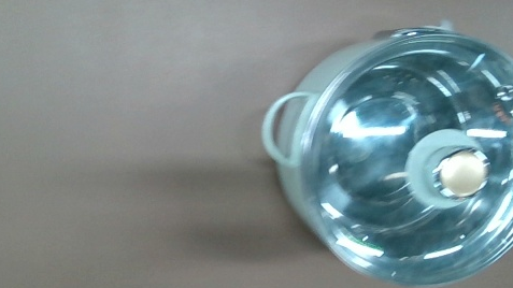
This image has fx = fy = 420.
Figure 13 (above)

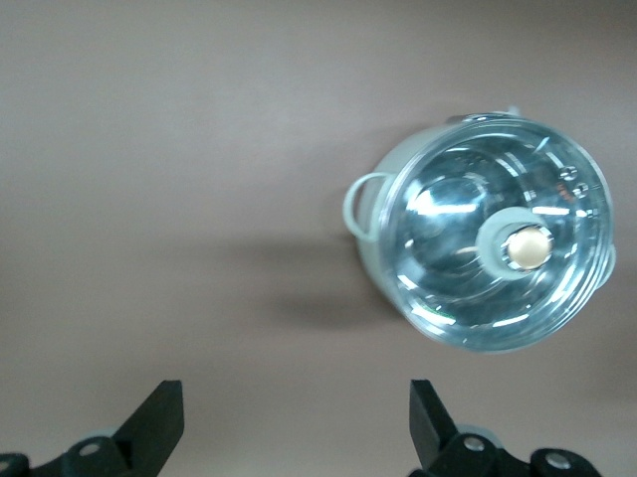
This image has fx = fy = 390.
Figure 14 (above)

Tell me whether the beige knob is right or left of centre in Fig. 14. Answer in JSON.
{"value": "right"}
